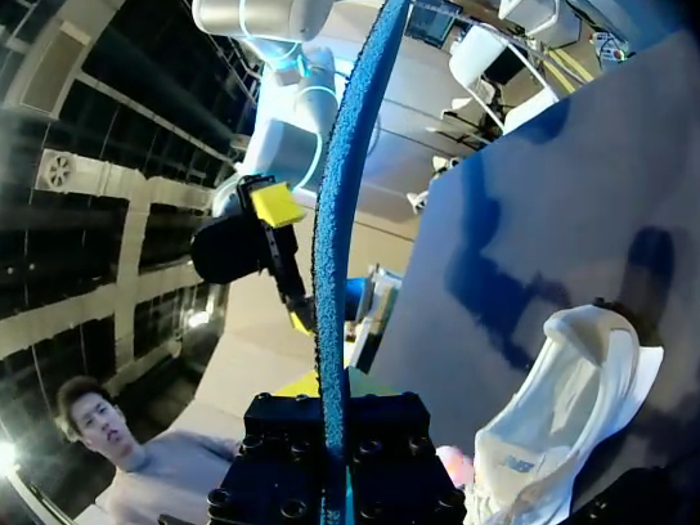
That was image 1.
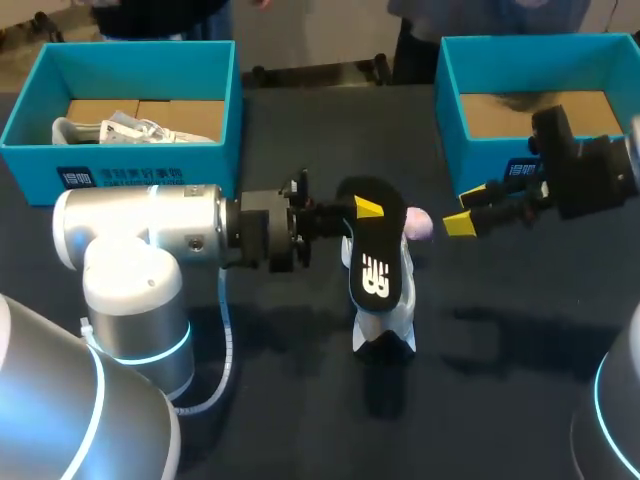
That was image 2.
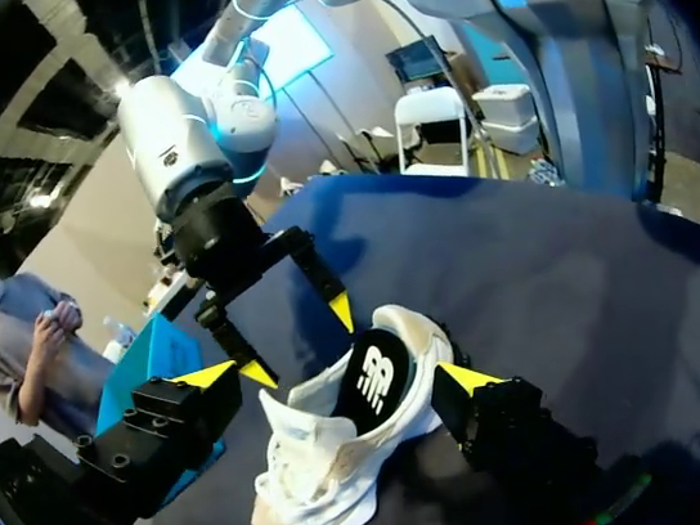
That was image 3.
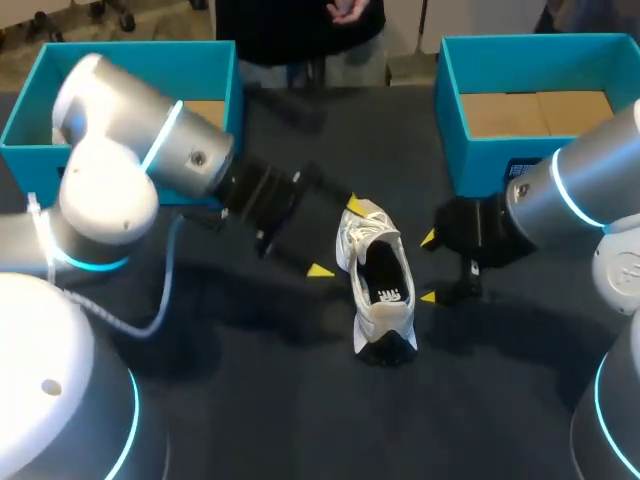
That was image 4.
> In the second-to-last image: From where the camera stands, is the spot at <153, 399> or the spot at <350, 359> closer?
the spot at <153, 399>
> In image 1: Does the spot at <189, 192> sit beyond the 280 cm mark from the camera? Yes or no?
yes
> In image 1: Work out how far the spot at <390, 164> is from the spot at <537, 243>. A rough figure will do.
185 cm
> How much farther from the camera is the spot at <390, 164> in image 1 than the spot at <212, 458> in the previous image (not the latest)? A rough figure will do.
170 cm
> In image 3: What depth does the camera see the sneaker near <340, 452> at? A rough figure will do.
15 cm
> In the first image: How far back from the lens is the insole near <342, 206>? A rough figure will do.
5 cm
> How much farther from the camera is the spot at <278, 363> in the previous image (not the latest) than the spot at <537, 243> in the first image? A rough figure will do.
9 cm
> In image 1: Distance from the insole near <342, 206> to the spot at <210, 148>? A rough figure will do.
589 cm
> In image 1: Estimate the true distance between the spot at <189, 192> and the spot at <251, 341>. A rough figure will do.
368 cm
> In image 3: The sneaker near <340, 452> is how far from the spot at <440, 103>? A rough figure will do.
128 cm
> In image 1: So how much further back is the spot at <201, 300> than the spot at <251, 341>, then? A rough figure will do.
326 cm
